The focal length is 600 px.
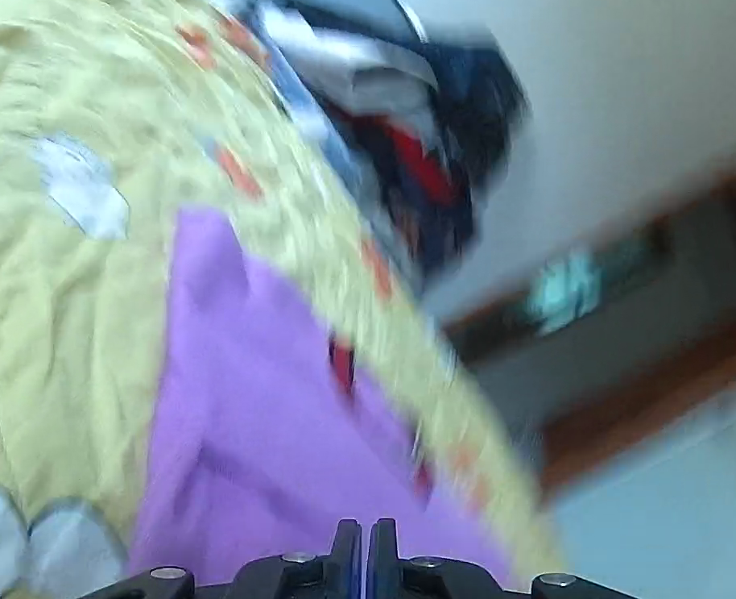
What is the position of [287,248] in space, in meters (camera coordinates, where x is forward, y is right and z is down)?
(0.519, -0.069, -0.045)

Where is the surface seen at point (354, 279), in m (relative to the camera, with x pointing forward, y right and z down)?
(0.705, -0.016, -0.024)

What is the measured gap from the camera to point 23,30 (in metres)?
0.275

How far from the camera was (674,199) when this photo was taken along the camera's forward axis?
2575 mm

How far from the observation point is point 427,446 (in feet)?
1.968

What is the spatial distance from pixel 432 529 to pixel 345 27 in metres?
2.089

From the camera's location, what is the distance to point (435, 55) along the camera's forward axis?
7.043ft

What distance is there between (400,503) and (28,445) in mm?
315

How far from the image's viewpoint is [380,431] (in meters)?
0.469

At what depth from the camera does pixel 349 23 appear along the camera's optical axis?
7.158 ft

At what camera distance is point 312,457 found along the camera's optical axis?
1.130ft

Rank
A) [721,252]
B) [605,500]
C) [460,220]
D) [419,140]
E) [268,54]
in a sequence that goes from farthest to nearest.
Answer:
[721,252] → [460,220] → [419,140] → [605,500] → [268,54]

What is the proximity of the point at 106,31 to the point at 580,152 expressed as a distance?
2.509 meters

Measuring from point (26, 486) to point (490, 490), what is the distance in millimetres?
690

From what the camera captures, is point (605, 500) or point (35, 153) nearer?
point (35, 153)

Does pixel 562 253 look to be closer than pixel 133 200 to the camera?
No

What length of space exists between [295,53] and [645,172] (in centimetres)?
164.3

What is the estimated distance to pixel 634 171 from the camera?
100.69 inches

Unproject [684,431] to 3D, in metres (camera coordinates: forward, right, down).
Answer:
(1.672, 1.001, 0.387)

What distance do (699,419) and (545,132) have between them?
4.741 ft

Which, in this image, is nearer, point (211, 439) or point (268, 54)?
point (211, 439)

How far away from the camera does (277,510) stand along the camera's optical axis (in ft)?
0.878

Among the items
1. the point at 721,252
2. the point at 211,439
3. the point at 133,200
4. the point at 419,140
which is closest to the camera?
the point at 211,439
